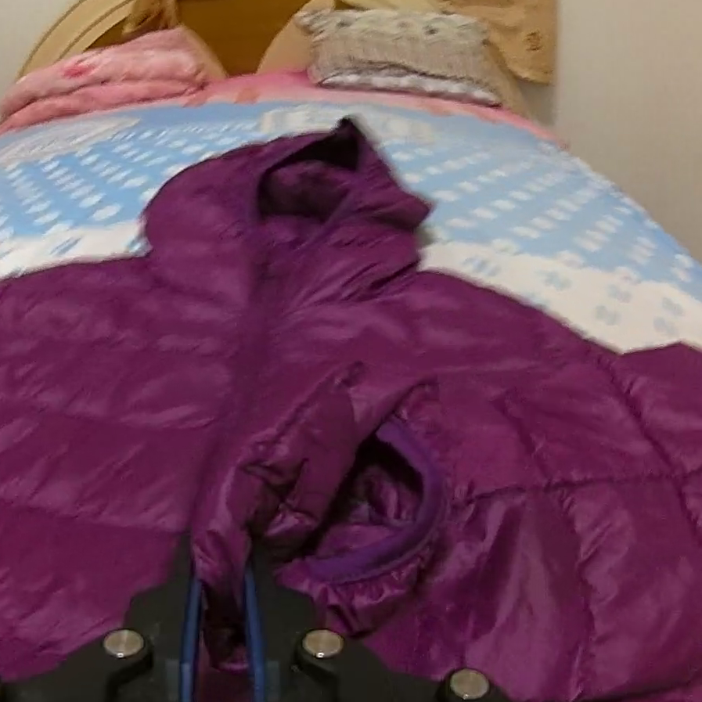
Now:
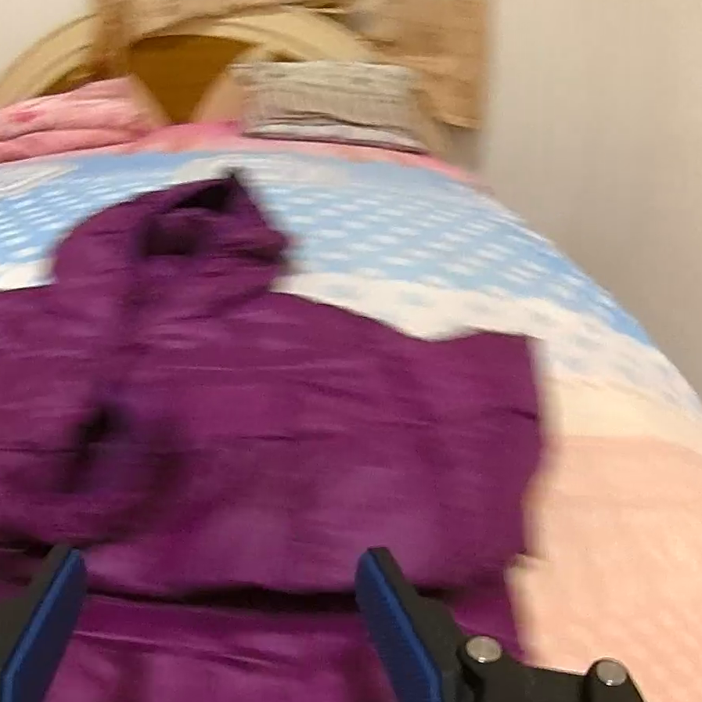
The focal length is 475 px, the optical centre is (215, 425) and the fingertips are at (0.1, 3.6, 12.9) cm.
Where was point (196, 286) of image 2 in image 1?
[331, 257]
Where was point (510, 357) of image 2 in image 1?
out of view
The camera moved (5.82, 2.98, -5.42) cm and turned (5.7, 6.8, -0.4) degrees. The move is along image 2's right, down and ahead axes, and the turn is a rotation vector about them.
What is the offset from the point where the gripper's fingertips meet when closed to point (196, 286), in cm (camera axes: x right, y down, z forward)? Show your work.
Same point in image 1: (331, 257)
Lens distortion: too large to triangulate
Depth by eye ≈ 35.6 cm
Right of the camera ≈ -1.5 cm
Down from the camera ≈ -10.8 cm
Offset = (right, down, depth) - fingertips = (-1.5, -10.8, 35.6) - (0.1, 3.6, 12.9) = (-1.6, -14.4, 22.7) cm
Between the fingers? no
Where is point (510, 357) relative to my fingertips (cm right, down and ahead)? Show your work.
Same point in image 1: out of view, so can't triangulate
Depth by eye ≈ 25.9 cm
Right of the camera ≈ 18.9 cm
Down from the camera ≈ -4.4 cm
Offset = (right, down, depth) - fingertips = (18.9, -4.4, 25.9) - (0.1, 3.6, 12.9) = (18.8, -8.0, 13.0) cm
Between the fingers? no
